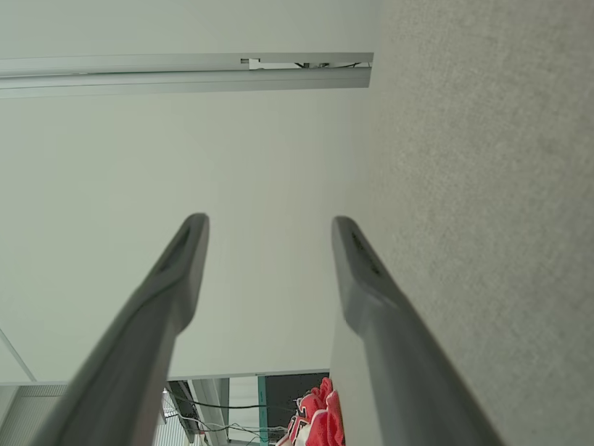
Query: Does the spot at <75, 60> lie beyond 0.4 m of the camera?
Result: Yes.
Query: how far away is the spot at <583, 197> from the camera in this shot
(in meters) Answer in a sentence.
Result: Along the camera's viewing axis, the spot at <583, 197> is 0.122 m out.
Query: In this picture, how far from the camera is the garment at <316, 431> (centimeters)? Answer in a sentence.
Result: In this image, the depth of the garment at <316, 431> is roughly 54.2 cm.
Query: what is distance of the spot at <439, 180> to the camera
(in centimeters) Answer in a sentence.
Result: Along the camera's viewing axis, the spot at <439, 180> is 21.1 cm out.
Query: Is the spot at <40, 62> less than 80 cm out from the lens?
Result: Yes.
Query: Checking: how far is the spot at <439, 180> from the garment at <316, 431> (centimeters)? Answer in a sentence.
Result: Going straight from the spot at <439, 180> to the garment at <316, 431> covers 47.5 cm.
